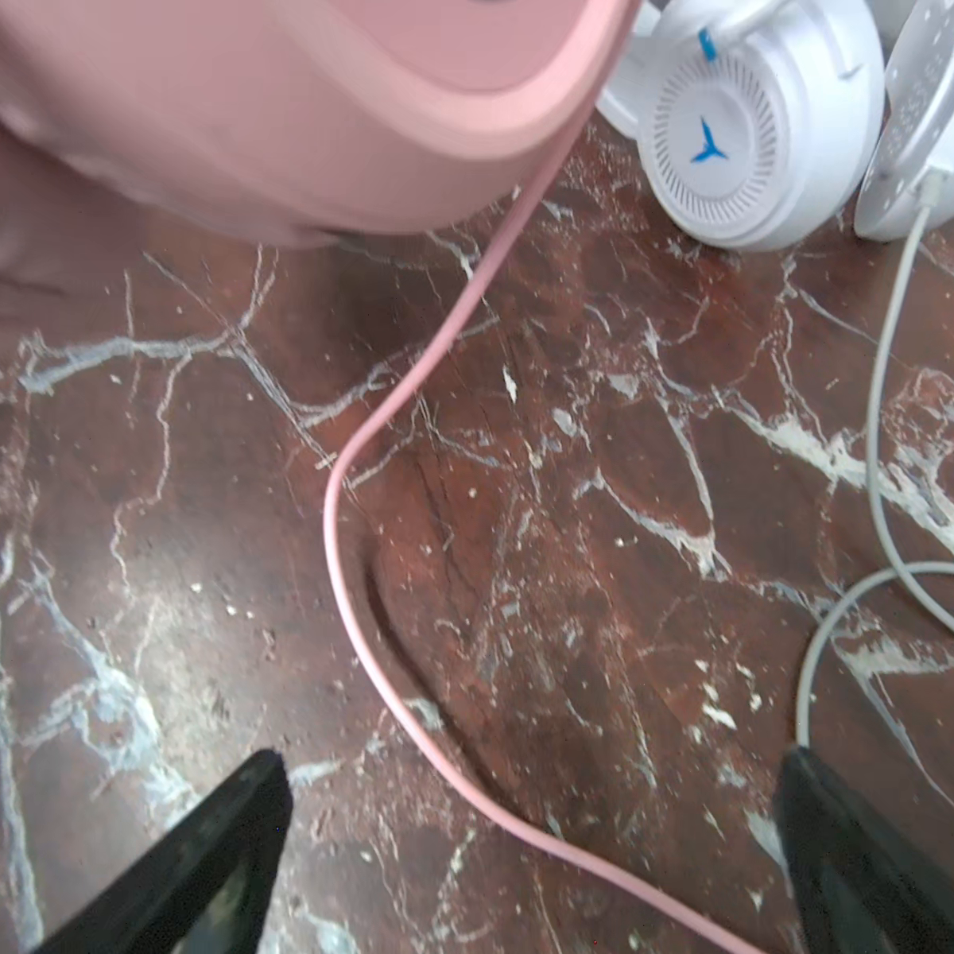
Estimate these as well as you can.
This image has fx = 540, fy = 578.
How far is the white headphones at (742, 94) laterally from where the fingertips are, in mm? Tell me briefly.
=> About 79 millimetres to the right.
Is the white headphones at (742, 94) beyond where the jaws end up after a 70 millimetres advance along their pointing direction? Write 1 for yes and 0 for no.
=> 1
Homework: in the wrist camera image, how far above or below the gripper axis is the white headphones at (742, 94), in mm? Tell me briefly.
=> That's 112 millimetres up, gripper frame.
